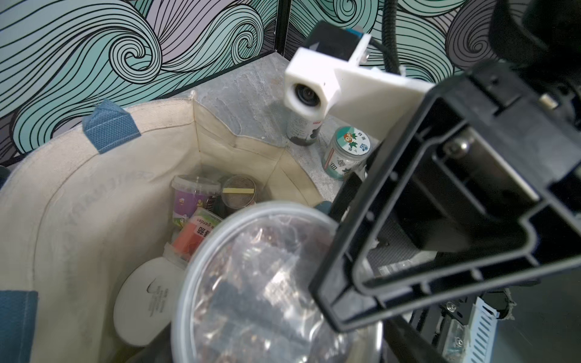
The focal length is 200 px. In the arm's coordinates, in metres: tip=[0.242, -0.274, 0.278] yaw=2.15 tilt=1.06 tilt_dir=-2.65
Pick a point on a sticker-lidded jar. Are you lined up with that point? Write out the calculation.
Sticker-lidded jar: pixel (347, 147)
Spot straight below the gripper: (287, 300)
Gap right in the image: about 0.157 m
Gap up in the image: about 0.283 m
Image right, in the arm's axes = (cos(yaw), sin(yaw)) = (cos(2.15), sin(2.15)) = (-0.547, 0.837)
Image up, in the arm's axes = (-sin(yaw), cos(yaw)) = (-0.837, -0.547)
Move = gap right * image right + gap up * image up = 0.157 * (-0.547, 0.837) + 0.283 * (-0.837, -0.547) = (-0.323, -0.023) m
Goal = tip + move = (0.242, -0.274) + (-0.323, -0.023) = (-0.081, -0.297) m
Distance to move = sqrt((-0.323)^2 + (-0.023)^2) = 0.324 m
Lined up (within 0.02 m)? 0.324 >= 0.02, so no
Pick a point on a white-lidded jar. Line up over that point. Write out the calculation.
White-lidded jar: pixel (144, 302)
Spot straight below the gripper: (287, 300)
Gap right in the image: about -0.138 m
Gap up in the image: about 0.015 m
Image right, in the arm's axes = (cos(yaw), sin(yaw)) = (cos(2.15), sin(2.15)) = (-0.547, 0.837)
Image up, in the arm's axes = (-sin(yaw), cos(yaw)) = (-0.837, -0.547)
Move = gap right * image right + gap up * image up = -0.138 * (-0.547, 0.837) + 0.015 * (-0.837, -0.547) = (0.063, -0.124) m
Goal = tip + move = (0.242, -0.274) + (0.063, -0.124) = (0.305, -0.398) m
Distance to move = sqrt(0.063^2 + (-0.124)^2) = 0.139 m
Already lined up (within 0.02 m)? 0.139 >= 0.02, so no
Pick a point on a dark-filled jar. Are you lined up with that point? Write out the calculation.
Dark-filled jar: pixel (303, 133)
Spot straight below the gripper: (287, 300)
Gap right in the image: about 0.079 m
Gap up in the image: about 0.362 m
Image right, in the arm's axes = (cos(yaw), sin(yaw)) = (cos(2.15), sin(2.15)) = (-0.547, 0.837)
Image up, in the arm's axes = (-sin(yaw), cos(yaw)) = (-0.837, -0.547)
Move = gap right * image right + gap up * image up = 0.079 * (-0.547, 0.837) + 0.362 * (-0.837, -0.547) = (-0.346, -0.132) m
Goal = tip + move = (0.242, -0.274) + (-0.346, -0.132) = (-0.104, -0.406) m
Distance to move = sqrt((-0.346)^2 + (-0.132)^2) = 0.370 m
Lined up (within 0.02 m)? 0.370 >= 0.02, so no
